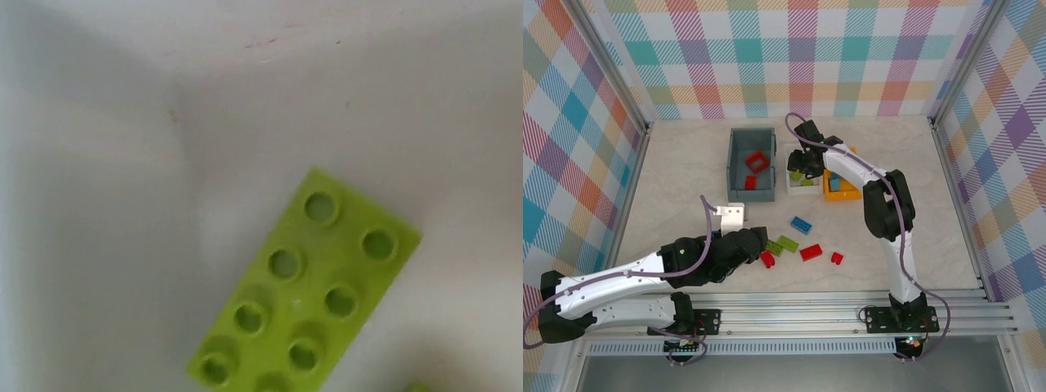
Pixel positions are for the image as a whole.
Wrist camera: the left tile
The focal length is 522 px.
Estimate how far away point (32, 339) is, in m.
0.101
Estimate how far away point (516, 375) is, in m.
0.136
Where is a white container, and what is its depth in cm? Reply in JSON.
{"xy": [66, 253], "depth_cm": 11.1}
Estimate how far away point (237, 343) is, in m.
0.136
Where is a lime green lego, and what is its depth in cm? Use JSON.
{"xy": [304, 296], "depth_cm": 13.0}
